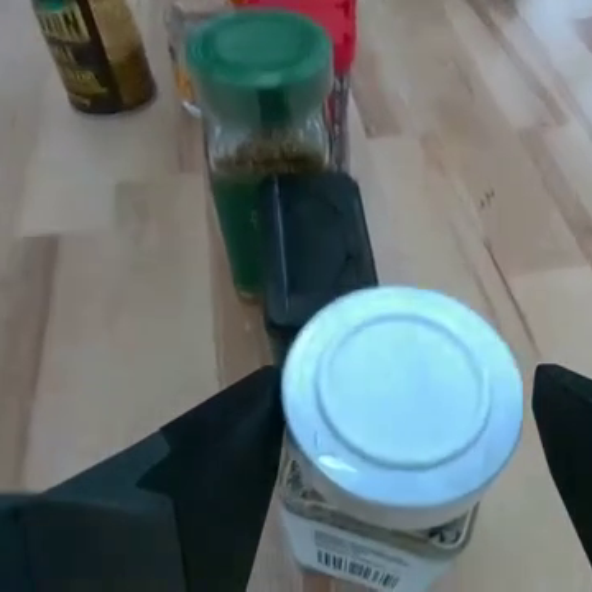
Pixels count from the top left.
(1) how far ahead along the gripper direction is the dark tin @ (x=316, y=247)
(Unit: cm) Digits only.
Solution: 4.7
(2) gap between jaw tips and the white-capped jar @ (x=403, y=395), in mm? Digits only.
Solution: 15
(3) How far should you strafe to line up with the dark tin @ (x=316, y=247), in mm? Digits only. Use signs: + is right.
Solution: -25
